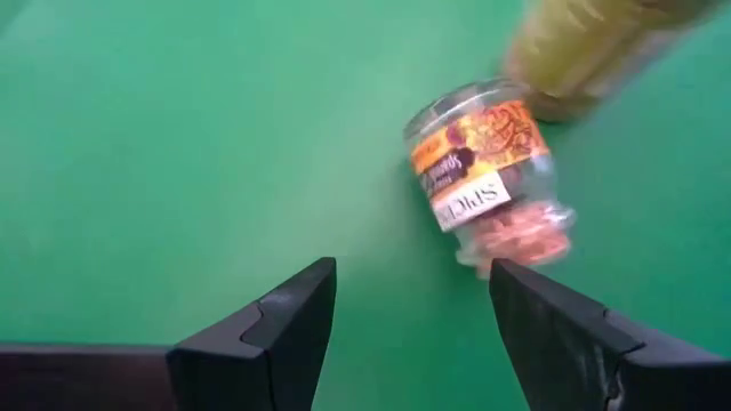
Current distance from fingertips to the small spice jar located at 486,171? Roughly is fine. ~4 cm
